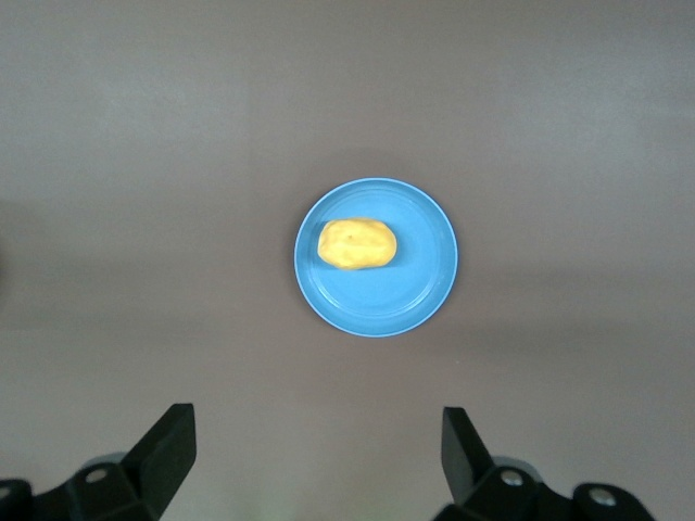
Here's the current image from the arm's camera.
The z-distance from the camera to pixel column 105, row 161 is 521mm.
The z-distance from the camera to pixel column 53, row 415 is 597mm.
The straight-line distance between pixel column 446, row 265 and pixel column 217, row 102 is 342mm.
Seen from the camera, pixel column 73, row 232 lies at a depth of 541mm.
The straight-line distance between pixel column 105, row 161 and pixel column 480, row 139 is 463mm.
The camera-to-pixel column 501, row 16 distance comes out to 476mm.
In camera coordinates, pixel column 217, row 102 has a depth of 503mm.
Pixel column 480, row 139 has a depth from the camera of 505mm.
